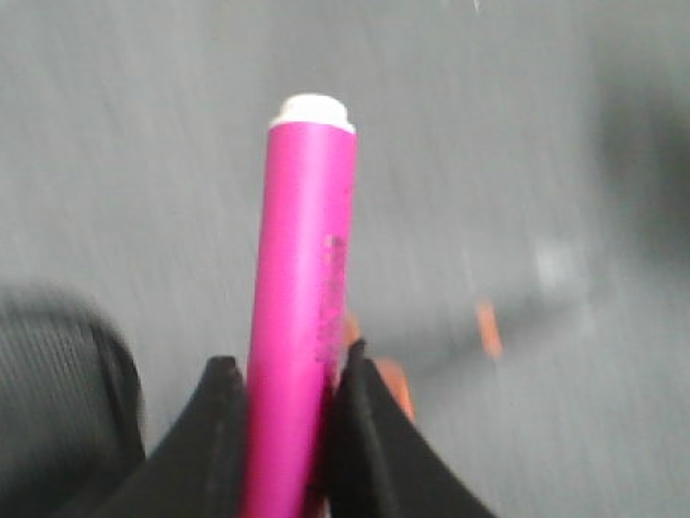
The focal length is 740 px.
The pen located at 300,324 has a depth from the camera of 10.5 cm.
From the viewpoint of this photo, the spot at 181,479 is 7.9 cm away.
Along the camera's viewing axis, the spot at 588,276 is 38.5 cm out.
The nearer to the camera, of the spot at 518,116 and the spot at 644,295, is the spot at 644,295.
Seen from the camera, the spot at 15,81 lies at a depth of 47.2 cm.
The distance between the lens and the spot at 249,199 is 41.3 cm.
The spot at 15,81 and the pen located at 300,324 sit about 44.2 cm from each other.
